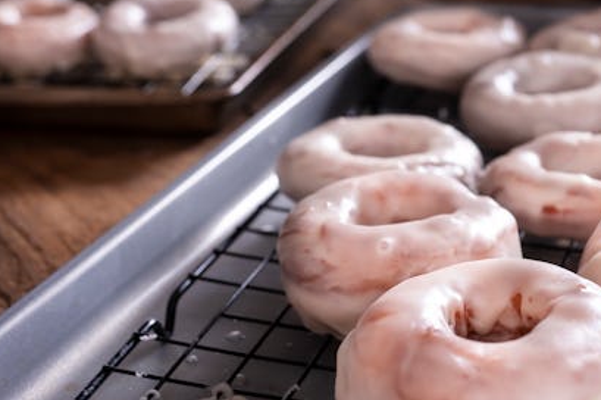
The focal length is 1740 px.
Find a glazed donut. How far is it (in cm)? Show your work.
Location: (381, 241)
Opposite edges: (281, 271), (498, 206)
Size in pixels = sqrt((498 - 281)^2 + (271 - 206)^2) = 227 px
Actual size ≈ 8.4 cm
Distance = focal length * actual size / size in pixels = 1740 * 8.4 / 227 = 64.4 cm
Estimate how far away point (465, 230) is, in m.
0.638
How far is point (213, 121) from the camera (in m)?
0.842
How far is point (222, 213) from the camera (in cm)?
74.5
